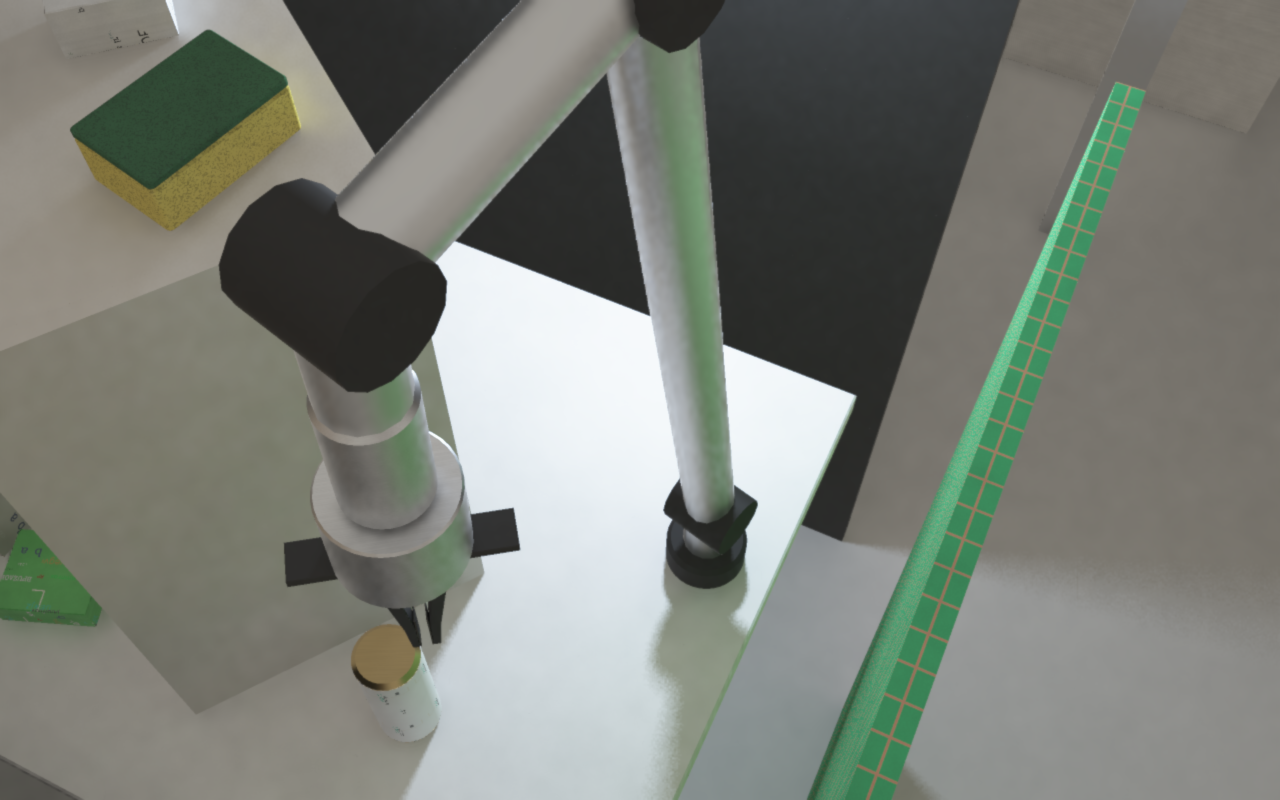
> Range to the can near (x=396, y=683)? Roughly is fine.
Roughly 95 centimetres
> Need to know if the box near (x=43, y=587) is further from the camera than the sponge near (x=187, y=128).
Yes
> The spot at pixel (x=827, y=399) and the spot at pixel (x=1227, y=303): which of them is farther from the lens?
The spot at pixel (x=1227, y=303)
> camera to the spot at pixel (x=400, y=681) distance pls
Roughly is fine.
Roughly 95 centimetres
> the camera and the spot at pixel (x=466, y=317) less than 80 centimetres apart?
No
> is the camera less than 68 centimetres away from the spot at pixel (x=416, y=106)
No
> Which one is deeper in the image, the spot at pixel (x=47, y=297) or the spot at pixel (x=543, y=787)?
The spot at pixel (x=543, y=787)
